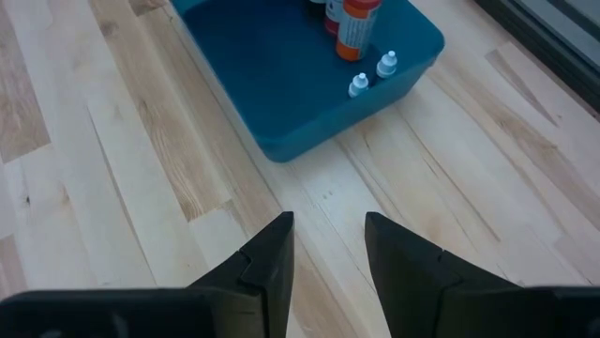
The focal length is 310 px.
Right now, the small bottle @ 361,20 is 24 centimeters from the gripper tips.
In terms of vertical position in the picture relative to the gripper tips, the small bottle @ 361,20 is further up.
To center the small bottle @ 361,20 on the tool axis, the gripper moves 5 centimeters right and 9 centimeters up.
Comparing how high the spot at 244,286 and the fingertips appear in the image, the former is lower.
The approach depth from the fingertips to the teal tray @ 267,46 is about 27 centimeters.
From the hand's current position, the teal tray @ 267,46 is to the left.
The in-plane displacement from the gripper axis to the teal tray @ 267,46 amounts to 5 centimeters left and 7 centimeters up.
